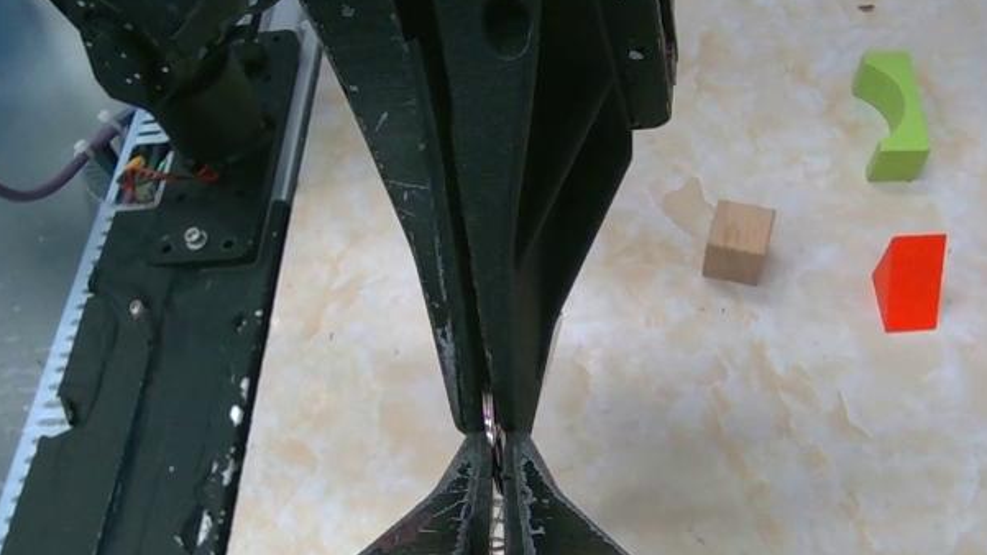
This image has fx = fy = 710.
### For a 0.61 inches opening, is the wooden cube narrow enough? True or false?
False

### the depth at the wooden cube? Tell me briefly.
Looks like 14 inches.

